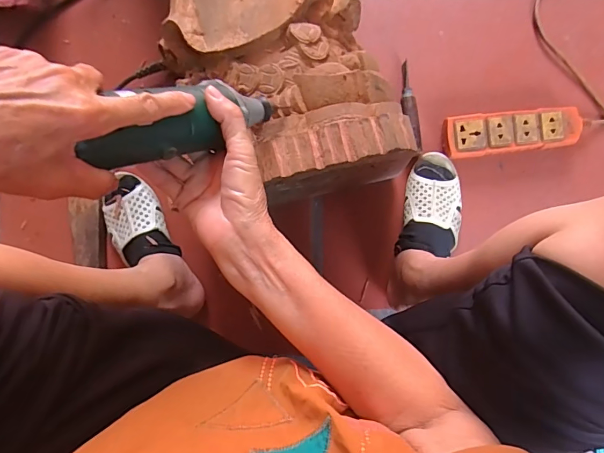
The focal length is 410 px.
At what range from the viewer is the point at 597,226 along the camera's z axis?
236 mm

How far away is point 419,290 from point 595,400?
11.52 inches

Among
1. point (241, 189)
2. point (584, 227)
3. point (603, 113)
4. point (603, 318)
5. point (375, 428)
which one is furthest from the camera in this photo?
point (603, 113)

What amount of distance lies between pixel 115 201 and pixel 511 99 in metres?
0.623

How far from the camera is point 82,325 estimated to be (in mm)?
350

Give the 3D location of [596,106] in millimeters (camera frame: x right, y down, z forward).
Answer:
(464, -189, 614)

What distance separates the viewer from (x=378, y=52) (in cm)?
63.9

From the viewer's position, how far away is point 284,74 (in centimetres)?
44.6

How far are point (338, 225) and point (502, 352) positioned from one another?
41.3 centimetres

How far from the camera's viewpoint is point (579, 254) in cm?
23.5

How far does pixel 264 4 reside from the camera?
46.2 centimetres

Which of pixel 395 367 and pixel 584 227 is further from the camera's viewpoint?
pixel 395 367

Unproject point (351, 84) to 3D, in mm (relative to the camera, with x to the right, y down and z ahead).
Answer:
(56, -157, 451)

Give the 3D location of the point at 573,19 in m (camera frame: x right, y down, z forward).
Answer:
(0.426, -0.325, 0.614)

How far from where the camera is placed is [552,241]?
261mm

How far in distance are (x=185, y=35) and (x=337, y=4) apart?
17.8 centimetres

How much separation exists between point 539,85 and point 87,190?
640 millimetres

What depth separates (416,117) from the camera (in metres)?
0.618

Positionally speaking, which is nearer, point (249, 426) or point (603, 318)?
point (603, 318)

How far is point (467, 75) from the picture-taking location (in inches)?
24.56

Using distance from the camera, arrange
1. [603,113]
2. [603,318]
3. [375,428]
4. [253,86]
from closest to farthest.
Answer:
[603,318]
[375,428]
[253,86]
[603,113]
